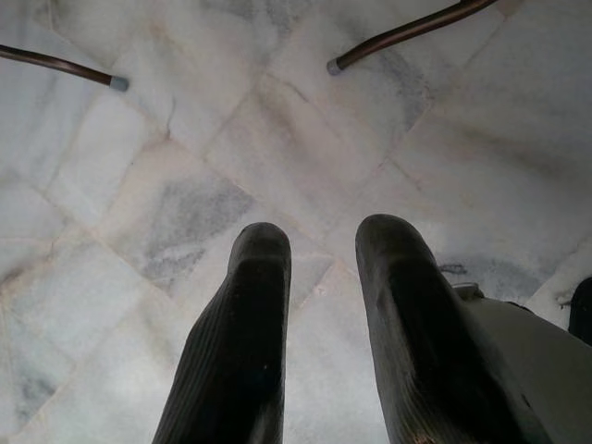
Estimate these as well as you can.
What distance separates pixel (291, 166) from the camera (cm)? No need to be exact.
69

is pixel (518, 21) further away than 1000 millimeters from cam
No

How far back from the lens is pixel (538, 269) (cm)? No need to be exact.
61

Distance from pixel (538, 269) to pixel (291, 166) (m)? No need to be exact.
0.43

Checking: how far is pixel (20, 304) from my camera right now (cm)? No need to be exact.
79

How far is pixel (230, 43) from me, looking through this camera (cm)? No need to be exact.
72

